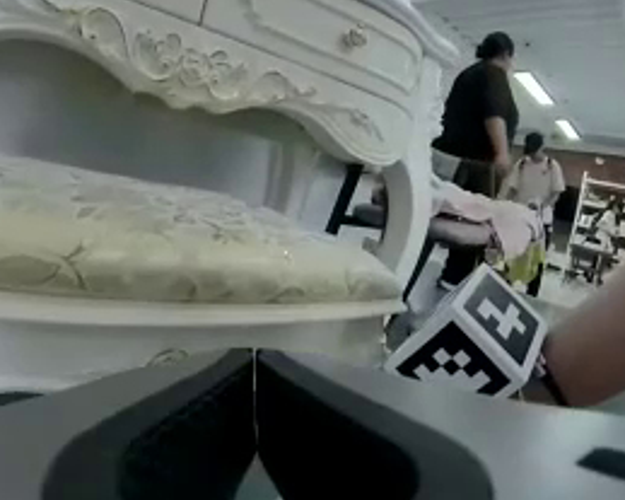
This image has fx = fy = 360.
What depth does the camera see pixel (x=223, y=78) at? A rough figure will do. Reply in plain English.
Around 360 mm.
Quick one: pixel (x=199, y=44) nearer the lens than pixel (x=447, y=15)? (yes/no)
yes
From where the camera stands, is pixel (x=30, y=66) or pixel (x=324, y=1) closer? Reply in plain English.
Pixel (x=324, y=1) is closer.
